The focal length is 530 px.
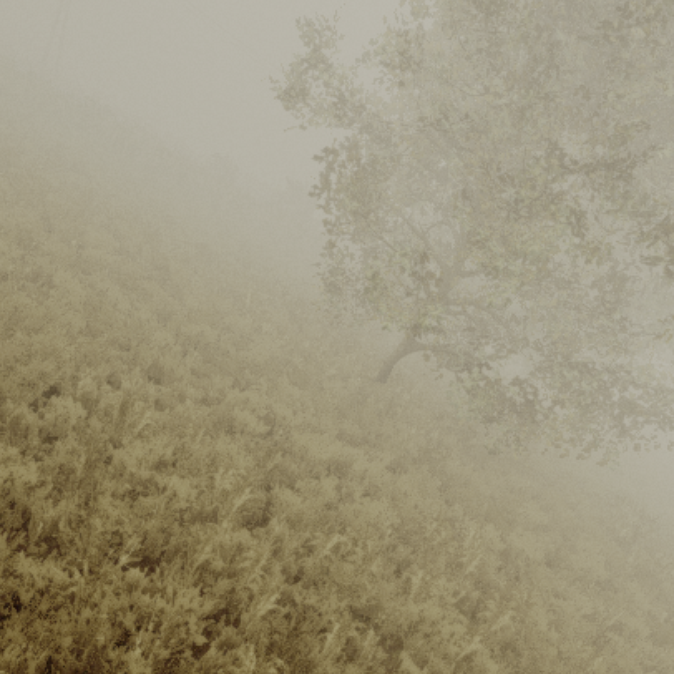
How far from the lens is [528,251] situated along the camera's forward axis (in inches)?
335

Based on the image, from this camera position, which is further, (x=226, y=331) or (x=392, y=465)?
(x=226, y=331)

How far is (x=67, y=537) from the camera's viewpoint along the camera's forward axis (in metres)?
4.51

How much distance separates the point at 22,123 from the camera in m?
23.6

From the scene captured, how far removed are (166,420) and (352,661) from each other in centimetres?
387

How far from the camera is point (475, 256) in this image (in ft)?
29.4

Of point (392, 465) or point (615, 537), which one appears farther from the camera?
point (615, 537)

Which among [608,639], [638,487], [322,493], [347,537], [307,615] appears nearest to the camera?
[307,615]

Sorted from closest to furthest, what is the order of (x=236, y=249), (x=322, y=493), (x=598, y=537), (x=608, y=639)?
1. (x=322, y=493)
2. (x=608, y=639)
3. (x=598, y=537)
4. (x=236, y=249)

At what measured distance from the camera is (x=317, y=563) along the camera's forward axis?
5515 millimetres

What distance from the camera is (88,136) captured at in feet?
99.1

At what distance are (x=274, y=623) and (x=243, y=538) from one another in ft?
2.83

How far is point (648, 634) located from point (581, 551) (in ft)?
5.54

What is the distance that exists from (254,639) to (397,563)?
107 inches

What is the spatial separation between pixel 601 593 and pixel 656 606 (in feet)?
4.78

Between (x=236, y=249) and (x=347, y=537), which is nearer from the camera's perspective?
(x=347, y=537)

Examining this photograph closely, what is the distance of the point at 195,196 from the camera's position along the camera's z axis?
28.3 meters

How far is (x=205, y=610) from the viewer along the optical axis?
4.38 m

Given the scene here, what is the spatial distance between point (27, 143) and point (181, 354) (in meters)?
13.8

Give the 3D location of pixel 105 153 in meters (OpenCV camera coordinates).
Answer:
(-9.73, -7.63, 25.12)

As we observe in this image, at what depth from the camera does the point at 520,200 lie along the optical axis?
28.7ft

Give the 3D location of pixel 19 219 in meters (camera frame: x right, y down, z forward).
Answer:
(-6.12, -2.17, 11.46)
